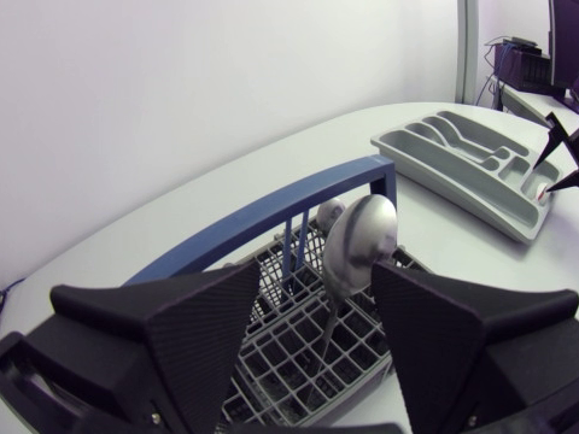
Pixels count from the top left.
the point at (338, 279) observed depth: 5.8 inches
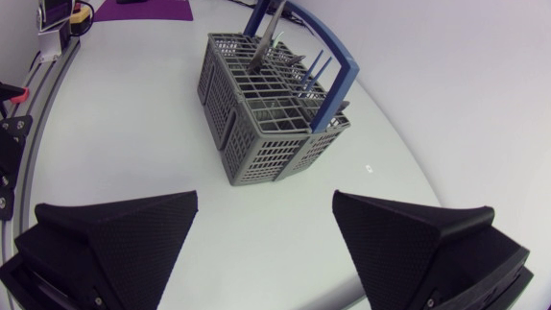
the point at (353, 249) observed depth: 3.2 inches
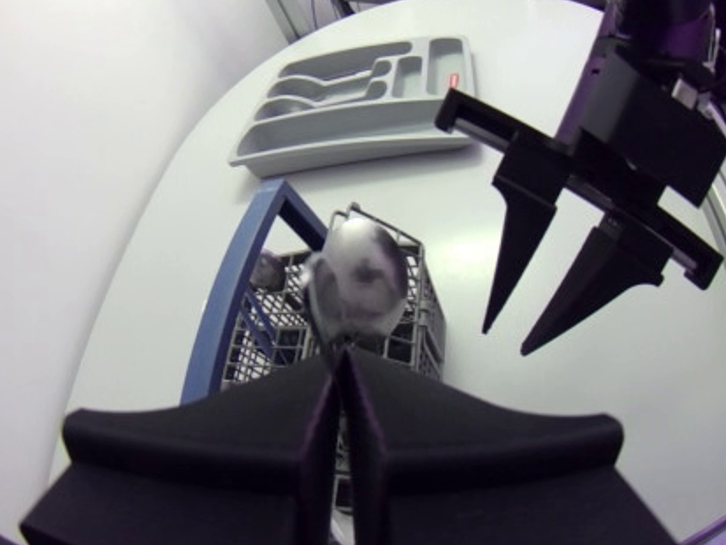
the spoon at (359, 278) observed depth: 7.2 inches
